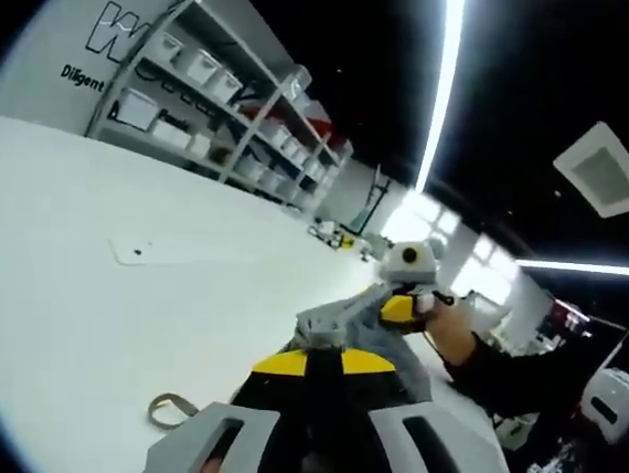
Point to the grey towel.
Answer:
[344, 318]

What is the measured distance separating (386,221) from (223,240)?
19.132 ft

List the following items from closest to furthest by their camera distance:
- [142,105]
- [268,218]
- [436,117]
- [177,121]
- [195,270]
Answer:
[195,270], [268,218], [142,105], [177,121], [436,117]

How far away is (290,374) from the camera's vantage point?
0.086 metres

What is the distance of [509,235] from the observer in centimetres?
419.6

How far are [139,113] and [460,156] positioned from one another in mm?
4546

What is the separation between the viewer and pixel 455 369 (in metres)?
0.356

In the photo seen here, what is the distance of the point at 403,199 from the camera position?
228.63 inches

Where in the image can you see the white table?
(96, 302)

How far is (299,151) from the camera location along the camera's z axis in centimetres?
334.3

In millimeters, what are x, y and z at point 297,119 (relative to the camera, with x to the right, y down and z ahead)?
(-245, -1629, 2984)

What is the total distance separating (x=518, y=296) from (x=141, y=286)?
7.211m

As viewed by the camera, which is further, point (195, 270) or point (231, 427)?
point (195, 270)

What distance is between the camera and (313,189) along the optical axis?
4.868m

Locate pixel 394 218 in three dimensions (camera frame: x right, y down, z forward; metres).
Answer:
(2.074, -0.484, 5.828)

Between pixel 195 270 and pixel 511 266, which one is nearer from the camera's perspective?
pixel 195 270

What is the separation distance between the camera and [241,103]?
252.5cm

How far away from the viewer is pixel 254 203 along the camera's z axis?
104.0 cm

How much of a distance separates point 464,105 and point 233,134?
9.994 ft
